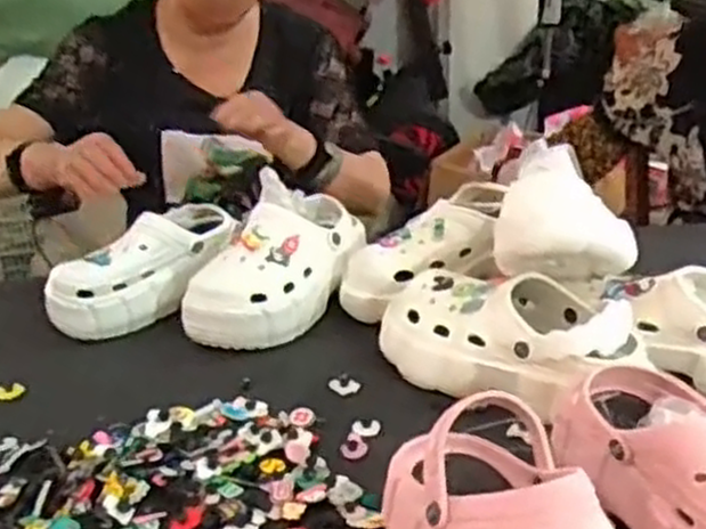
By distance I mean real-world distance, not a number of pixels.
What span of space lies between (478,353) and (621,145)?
854mm

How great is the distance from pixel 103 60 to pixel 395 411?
730mm

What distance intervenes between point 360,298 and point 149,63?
0.56 metres

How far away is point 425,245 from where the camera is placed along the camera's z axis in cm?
97.7

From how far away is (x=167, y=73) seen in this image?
52.78 inches

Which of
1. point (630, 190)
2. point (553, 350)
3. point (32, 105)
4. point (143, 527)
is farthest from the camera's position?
point (630, 190)

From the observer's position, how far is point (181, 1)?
122.6cm

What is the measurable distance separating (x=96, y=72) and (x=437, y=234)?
0.59 m

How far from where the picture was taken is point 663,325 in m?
0.81

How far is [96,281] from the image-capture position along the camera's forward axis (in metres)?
0.94

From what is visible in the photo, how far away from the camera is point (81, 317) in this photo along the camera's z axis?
0.94 m

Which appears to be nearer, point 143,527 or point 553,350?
point 143,527

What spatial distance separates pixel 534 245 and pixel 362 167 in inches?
19.30

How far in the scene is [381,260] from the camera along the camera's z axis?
38.40 inches

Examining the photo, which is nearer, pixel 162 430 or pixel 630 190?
pixel 162 430

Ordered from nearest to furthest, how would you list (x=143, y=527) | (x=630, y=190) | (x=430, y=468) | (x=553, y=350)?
(x=430, y=468), (x=143, y=527), (x=553, y=350), (x=630, y=190)

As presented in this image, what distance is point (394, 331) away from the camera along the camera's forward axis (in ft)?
2.91

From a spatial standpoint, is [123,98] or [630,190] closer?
[123,98]

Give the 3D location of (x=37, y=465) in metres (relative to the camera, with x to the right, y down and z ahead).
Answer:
(-0.270, 0.172, 0.746)

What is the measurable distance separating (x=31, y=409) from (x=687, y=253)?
1078 millimetres

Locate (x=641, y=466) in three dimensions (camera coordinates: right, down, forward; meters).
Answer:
(0.202, 0.142, 0.617)

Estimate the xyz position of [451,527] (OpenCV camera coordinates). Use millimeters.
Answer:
(61, 165, 547)

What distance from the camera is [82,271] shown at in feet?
3.08
